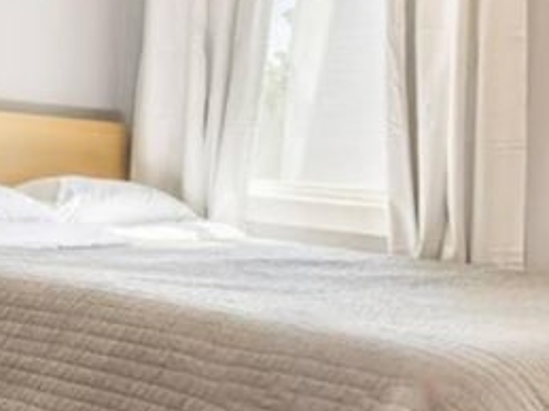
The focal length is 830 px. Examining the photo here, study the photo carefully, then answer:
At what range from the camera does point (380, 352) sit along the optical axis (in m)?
1.09

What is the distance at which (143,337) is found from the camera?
4.02ft

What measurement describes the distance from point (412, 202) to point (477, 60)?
1.49 feet

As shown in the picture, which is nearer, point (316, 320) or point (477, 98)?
point (316, 320)

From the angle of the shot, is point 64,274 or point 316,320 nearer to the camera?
point 316,320

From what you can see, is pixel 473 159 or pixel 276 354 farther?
pixel 473 159

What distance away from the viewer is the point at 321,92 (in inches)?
119

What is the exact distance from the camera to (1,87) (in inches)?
112

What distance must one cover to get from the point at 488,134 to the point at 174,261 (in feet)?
3.46

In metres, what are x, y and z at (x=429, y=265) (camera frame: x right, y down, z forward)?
(0.39, 0.15, 2.24)

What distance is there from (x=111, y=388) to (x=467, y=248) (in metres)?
1.50

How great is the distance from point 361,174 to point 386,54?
476 mm

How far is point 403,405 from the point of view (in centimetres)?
102

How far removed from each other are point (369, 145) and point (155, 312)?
5.83 ft

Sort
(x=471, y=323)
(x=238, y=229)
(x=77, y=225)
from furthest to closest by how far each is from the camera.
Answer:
(x=238, y=229), (x=77, y=225), (x=471, y=323)

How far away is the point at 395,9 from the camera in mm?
2595

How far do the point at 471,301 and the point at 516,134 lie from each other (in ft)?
2.89

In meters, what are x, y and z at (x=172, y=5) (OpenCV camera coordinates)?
(-0.38, -0.76, 3.07)

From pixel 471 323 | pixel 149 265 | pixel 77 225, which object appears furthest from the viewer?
pixel 77 225

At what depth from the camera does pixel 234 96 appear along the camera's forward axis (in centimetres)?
297

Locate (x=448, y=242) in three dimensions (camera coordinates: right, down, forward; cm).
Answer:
(48, 10, 250)

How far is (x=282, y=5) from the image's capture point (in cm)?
311

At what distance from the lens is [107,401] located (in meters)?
1.21
